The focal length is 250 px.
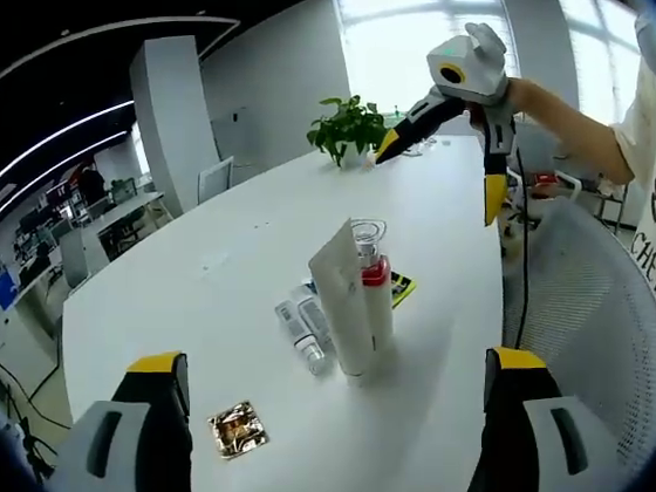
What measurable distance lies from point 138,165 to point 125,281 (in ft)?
16.38

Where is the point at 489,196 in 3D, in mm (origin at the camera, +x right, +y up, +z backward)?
(147, 45, -189)

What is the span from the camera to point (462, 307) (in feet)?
1.02

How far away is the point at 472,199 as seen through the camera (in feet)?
1.97

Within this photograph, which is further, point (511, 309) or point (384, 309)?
point (511, 309)

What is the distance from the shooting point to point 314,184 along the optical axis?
95.4cm

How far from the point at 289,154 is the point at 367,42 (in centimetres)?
163.1

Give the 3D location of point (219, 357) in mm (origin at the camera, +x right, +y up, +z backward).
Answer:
(-159, -164, -312)

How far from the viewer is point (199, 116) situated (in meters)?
2.37

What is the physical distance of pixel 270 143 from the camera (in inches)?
115.59

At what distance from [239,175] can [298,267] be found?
133.42 inches

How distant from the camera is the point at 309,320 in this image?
1.037 feet

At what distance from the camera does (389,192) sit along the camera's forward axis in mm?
738

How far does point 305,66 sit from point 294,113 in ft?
1.93

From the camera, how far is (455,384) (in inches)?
8.57

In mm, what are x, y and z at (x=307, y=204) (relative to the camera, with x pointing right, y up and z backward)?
(-65, 130, -769)

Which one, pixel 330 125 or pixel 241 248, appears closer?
pixel 241 248

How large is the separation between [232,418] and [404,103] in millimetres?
2603

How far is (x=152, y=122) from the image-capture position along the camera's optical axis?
1.94m

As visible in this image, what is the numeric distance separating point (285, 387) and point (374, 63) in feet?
8.79

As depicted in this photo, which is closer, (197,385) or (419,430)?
(419,430)

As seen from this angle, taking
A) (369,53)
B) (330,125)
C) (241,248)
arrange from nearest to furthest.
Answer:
(241,248)
(330,125)
(369,53)

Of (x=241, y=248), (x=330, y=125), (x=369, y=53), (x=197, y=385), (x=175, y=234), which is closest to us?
(x=197, y=385)
